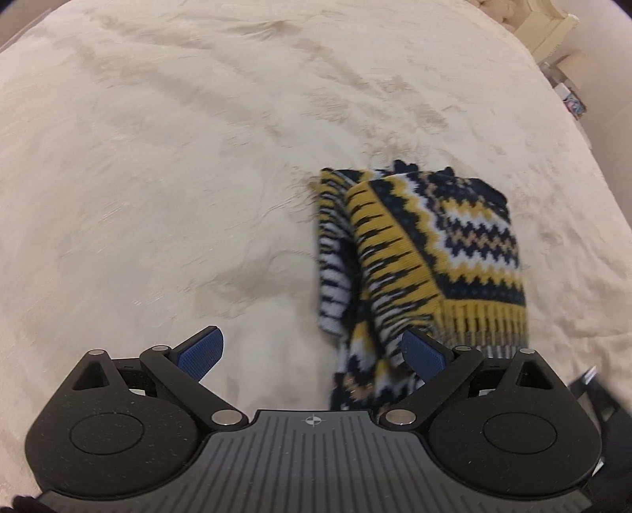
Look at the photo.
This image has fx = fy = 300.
how far the surface at x=473, y=306 from the surface at x=180, y=340
23.2 cm.
What's the camera's distance to the surface at x=126, y=264?
18.3 cm.
Between the surface at x=126, y=264 and the surface at x=138, y=311, what's the distance?
3.7 cm.
Find the distance between the surface at x=226, y=162 and the camera.
23.3 cm.
From the camera, how far is the surface at x=138, y=311?
17.8 cm.
What's the spatial distance between the surface at x=381, y=388 and the surface at x=213, y=115?
27.5 cm.
